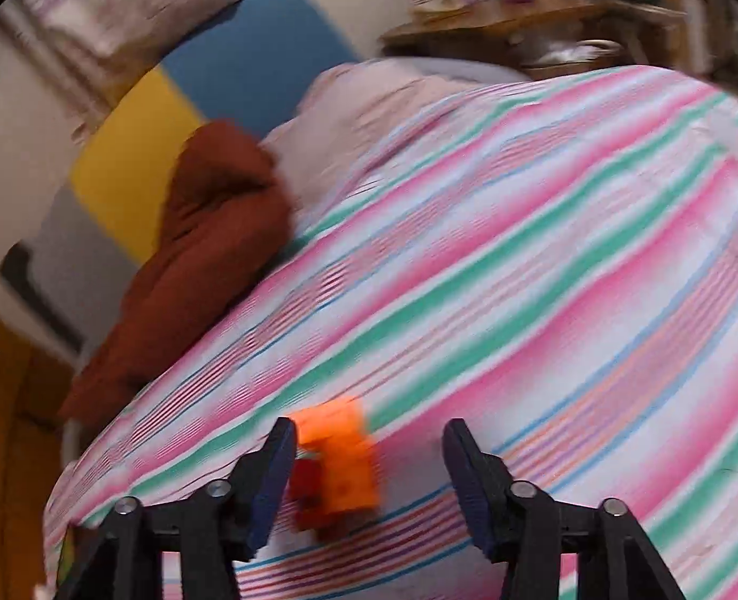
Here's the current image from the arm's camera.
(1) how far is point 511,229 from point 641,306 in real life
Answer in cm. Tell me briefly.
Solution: My estimate is 10 cm.
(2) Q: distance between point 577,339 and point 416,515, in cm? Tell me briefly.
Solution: Around 12 cm, point to point.
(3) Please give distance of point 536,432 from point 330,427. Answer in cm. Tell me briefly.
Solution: Around 10 cm.
